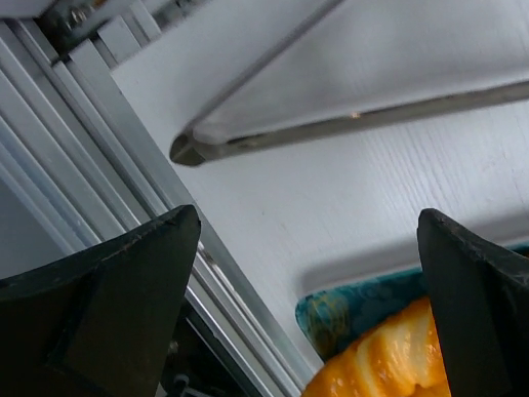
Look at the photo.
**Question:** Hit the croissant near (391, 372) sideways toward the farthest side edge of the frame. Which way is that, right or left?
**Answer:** left

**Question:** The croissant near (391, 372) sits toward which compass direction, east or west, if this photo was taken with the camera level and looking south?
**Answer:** west

